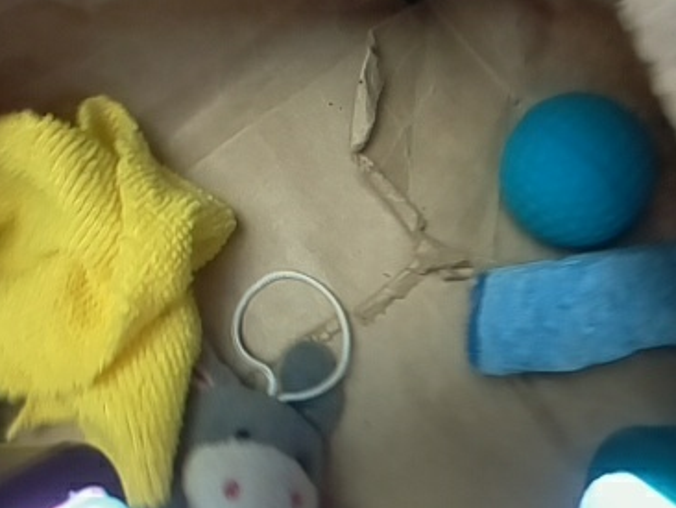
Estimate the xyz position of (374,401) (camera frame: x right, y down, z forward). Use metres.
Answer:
(0.010, 0.041, 0.170)

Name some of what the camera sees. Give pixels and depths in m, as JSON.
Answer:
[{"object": "small round teal-blue ball", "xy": [575, 169], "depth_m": 0.153}, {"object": "grey plush toy", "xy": [248, 488], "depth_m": 0.130}, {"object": "flat light-blue rectangular sponge", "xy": [595, 307], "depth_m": 0.150}]

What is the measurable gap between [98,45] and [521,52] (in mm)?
121

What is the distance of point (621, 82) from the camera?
0.174m

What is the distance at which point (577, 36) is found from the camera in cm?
17.4

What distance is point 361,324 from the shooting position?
0.568 feet

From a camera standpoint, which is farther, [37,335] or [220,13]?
[220,13]

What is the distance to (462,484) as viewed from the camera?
16.7cm

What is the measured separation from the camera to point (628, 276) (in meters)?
0.153

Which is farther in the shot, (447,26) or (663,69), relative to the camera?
(447,26)

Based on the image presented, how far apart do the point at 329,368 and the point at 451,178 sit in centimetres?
6.5

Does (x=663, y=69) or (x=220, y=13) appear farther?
(x=220, y=13)

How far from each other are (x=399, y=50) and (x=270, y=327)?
3.53 inches

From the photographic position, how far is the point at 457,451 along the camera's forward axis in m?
0.169

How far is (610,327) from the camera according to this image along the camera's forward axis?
15.0 cm

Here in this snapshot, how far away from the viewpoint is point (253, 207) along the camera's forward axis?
0.178 meters

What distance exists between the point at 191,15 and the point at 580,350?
0.136m

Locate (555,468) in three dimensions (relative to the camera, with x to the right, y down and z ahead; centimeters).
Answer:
(6.1, 6.0, 16.8)
